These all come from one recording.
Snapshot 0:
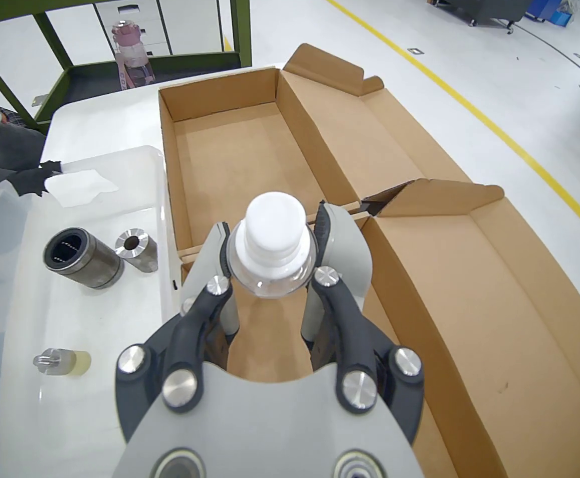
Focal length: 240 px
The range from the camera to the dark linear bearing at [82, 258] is 0.24 m.
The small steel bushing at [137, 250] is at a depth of 0.26 m.
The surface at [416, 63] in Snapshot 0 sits 1.77 m from the camera.
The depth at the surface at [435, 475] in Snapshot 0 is 0.22 m.
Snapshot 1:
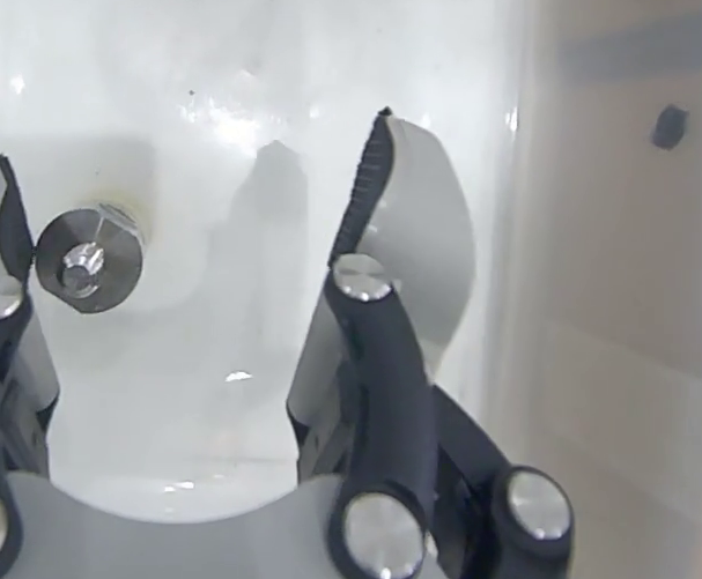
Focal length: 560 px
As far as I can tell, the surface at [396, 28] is 0.17 m from the camera.
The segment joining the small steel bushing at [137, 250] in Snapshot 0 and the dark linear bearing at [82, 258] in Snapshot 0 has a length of 0.05 m.
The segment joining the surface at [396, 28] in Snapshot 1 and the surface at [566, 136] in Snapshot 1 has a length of 0.06 m.
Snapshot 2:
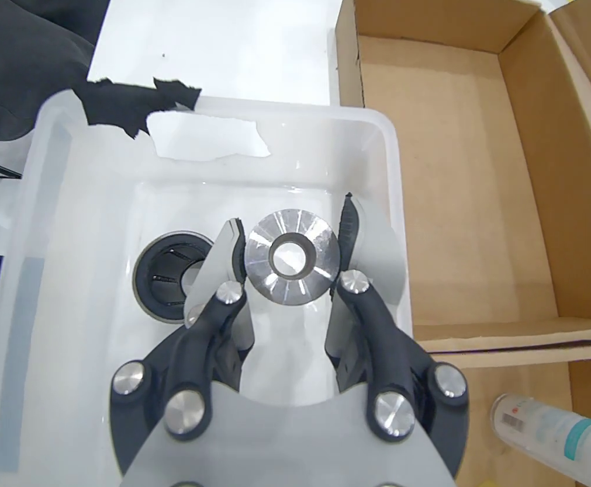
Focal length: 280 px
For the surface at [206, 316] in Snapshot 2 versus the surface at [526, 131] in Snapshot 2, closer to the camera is the surface at [206, 316] in Snapshot 2.
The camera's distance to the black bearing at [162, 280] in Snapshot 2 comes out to 0.17 m.
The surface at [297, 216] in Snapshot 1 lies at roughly 0.18 m from the camera.
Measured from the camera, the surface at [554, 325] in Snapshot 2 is 0.21 m away.
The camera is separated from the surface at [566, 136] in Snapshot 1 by 0.17 m.
